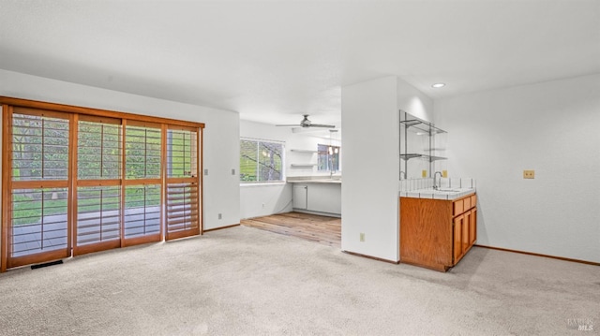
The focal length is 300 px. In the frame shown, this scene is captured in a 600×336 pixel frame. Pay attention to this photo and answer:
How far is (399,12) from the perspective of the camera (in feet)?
7.29

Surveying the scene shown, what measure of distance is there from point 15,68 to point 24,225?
1824mm

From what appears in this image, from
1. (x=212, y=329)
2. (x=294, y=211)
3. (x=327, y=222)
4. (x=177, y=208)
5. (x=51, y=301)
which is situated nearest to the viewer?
(x=212, y=329)

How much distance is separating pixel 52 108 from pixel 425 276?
15.9 ft

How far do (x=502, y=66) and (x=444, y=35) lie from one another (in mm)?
1324

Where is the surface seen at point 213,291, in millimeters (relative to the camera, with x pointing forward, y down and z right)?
(2883, 1193, -836)

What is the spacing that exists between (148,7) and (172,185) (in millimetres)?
3275

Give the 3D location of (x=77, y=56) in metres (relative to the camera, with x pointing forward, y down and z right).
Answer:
(3.06, -1.14, -2.28)

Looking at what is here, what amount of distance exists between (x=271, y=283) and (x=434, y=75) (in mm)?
3103

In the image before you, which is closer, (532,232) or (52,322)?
(52,322)

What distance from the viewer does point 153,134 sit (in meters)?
4.67

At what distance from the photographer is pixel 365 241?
13.1 ft

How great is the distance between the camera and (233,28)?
2477 millimetres

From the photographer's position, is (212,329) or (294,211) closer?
(212,329)

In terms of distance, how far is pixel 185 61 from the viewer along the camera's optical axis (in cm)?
323

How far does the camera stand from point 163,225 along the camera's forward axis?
189 inches

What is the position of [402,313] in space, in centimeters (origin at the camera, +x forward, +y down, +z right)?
(246, 119, 84)

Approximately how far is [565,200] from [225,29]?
4571mm

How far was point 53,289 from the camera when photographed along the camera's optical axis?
2936 millimetres

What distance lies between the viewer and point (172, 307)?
256 centimetres

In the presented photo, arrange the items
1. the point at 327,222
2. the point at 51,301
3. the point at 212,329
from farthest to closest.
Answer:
the point at 327,222, the point at 51,301, the point at 212,329

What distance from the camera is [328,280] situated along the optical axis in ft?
10.4

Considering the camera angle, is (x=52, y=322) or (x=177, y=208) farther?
(x=177, y=208)
